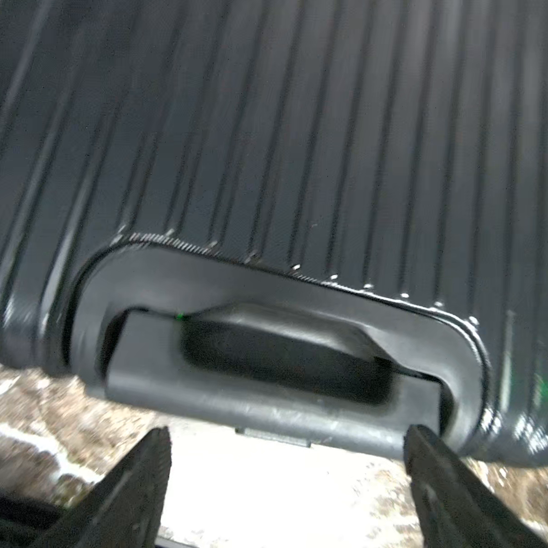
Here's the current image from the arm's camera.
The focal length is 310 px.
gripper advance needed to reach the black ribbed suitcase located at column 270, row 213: 3.2 in.
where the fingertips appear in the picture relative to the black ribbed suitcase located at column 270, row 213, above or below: Below.
